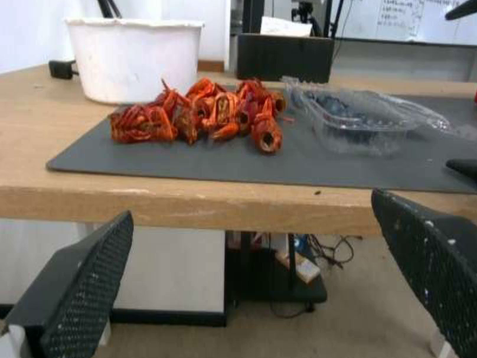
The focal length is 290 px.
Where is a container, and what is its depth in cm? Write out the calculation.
Location: (125, 57)
Edges: (75, 59), (196, 63)
Apparent size = sqrt((196 - 75)^2 + (63 - 59)^2) = 121 px
Physical size ≈ 18.5 cm
Depth = focal length * physical size / apparent size = 290 * 18.5 / 121 = 44.3 cm
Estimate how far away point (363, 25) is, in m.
2.645
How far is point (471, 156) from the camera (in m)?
0.309
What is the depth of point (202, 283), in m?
1.119
